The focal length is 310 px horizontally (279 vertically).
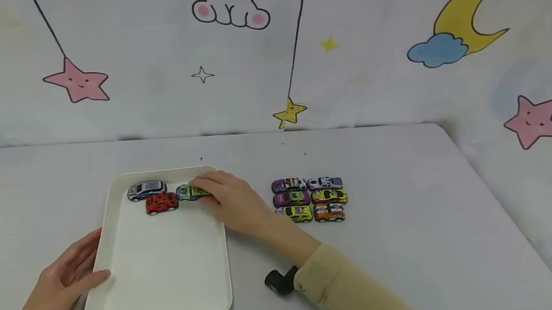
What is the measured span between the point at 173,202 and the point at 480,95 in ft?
2.086

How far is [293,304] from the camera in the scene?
44.4 cm

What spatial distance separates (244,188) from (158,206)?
168 mm

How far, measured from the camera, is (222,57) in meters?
0.512

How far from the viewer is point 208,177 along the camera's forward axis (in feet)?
1.528

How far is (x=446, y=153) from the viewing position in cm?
71.7

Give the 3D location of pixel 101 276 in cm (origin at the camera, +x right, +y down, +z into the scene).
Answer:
(-23.7, 18.3, 41.8)

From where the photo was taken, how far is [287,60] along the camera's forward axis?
1.745 ft

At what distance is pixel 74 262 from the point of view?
427 mm

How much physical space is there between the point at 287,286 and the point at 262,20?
0.420 meters

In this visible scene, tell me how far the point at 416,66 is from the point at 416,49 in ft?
0.139

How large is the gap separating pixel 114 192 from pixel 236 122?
26.9 cm

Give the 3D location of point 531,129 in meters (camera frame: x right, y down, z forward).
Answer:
(0.432, -0.048, 0.528)

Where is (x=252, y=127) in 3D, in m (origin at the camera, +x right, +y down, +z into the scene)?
(-0.050, -0.066, 0.652)

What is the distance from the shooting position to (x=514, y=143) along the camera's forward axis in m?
0.560

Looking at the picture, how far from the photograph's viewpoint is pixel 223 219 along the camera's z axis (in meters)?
0.452

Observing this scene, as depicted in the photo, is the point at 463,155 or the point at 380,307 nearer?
the point at 380,307

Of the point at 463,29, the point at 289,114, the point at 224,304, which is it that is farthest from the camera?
the point at 289,114

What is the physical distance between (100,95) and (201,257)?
36.2cm

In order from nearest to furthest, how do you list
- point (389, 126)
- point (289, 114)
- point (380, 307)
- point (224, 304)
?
point (380, 307) → point (224, 304) → point (289, 114) → point (389, 126)

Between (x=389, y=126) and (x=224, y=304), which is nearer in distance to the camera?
(x=224, y=304)

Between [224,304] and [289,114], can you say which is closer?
[224,304]

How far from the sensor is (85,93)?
0.526 metres
